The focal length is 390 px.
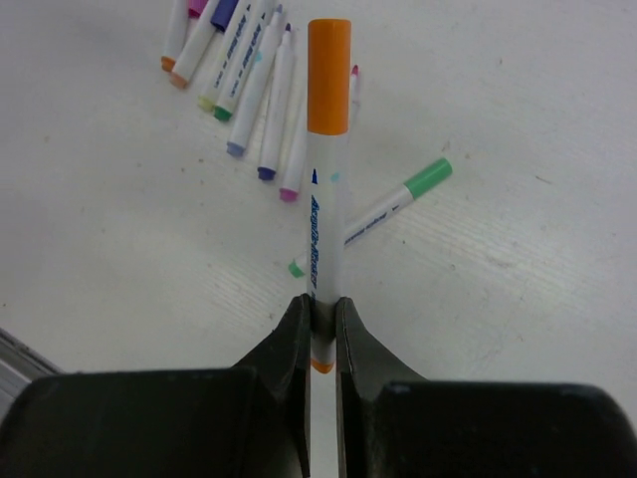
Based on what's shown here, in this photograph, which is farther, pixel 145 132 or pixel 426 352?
pixel 145 132

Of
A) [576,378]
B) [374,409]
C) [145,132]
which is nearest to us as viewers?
[374,409]

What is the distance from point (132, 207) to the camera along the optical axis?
289mm

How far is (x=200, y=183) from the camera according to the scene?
0.921ft

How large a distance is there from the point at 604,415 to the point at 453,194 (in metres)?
0.231

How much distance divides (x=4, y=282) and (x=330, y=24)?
0.336m

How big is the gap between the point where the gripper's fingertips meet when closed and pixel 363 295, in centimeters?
11.1

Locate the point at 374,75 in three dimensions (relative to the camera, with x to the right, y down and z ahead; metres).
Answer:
(0.033, -0.115, 0.264)

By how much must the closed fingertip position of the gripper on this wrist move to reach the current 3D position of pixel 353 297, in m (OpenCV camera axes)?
(0.019, 0.016, 0.108)

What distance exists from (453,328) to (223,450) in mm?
235

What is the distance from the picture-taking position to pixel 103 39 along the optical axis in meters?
0.303

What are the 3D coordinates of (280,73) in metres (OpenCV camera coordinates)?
(-0.032, -0.118, 0.269)

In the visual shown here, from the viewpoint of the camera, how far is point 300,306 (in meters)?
0.129

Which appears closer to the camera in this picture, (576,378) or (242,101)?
(576,378)

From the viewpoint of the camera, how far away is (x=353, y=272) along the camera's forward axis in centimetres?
25.8

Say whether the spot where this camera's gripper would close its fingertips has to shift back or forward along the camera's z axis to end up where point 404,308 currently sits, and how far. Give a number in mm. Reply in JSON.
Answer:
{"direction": "forward", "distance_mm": 102}

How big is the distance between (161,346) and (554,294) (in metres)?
0.263

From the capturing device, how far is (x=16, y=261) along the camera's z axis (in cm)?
30.3

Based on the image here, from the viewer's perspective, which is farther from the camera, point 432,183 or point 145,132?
point 145,132

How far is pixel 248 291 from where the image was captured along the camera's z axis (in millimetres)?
269

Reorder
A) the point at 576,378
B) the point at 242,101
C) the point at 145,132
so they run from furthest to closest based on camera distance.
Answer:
the point at 145,132
the point at 242,101
the point at 576,378

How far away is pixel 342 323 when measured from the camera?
4.48 inches

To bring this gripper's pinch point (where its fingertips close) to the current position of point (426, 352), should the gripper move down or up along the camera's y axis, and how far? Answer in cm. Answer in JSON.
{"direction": "down", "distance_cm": 5.0}

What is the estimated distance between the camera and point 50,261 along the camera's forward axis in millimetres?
298

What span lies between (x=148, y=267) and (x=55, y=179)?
0.108 meters

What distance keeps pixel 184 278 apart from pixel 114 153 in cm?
11.1

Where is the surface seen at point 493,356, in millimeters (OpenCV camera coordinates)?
(103, 68, 240)
